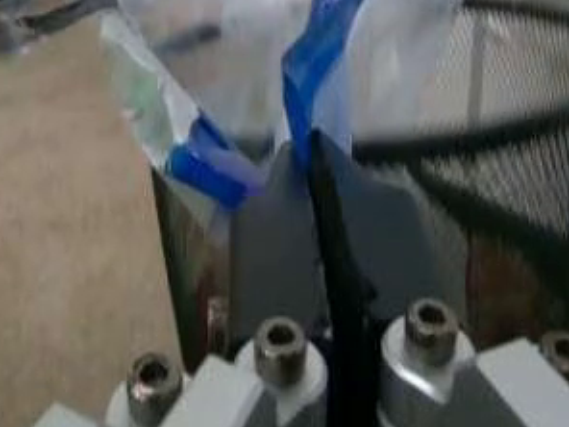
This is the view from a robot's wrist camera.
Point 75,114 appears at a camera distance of 121.5 cm.
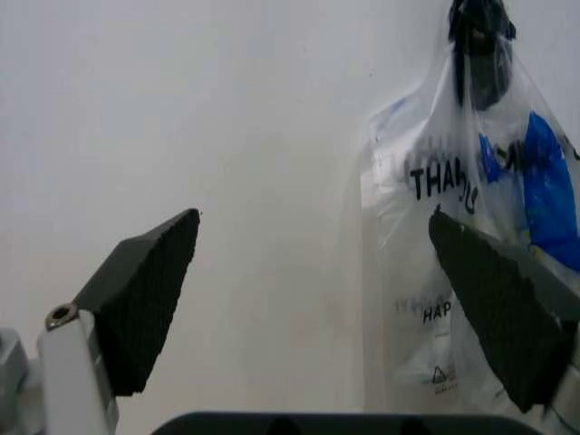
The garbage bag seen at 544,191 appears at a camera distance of 36.6 cm.
